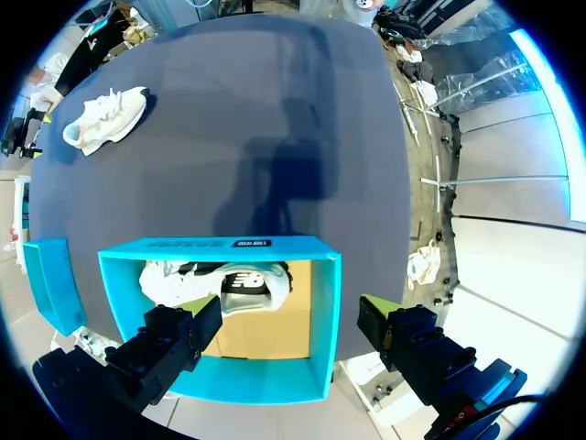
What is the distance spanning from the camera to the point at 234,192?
1.125ft

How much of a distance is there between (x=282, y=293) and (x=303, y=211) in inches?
6.46

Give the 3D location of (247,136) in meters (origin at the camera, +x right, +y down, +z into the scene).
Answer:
(-0.084, -0.168, 0.336)

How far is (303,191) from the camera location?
356mm

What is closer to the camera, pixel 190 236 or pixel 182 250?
pixel 182 250

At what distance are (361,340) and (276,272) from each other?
0.325 meters

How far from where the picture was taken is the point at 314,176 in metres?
0.356

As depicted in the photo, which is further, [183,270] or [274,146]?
[274,146]

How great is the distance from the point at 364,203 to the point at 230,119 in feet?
1.042

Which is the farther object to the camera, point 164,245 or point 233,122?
point 233,122

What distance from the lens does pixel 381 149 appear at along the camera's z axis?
14.42 inches

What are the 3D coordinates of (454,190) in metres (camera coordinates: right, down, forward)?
(1.356, -0.284, 1.170)

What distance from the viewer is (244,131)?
1.097 ft

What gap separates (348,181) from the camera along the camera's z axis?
364mm

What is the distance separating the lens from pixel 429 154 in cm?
121.9

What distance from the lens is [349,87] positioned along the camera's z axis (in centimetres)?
34.7

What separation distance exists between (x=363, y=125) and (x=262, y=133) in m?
0.216

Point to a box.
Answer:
(228, 245)
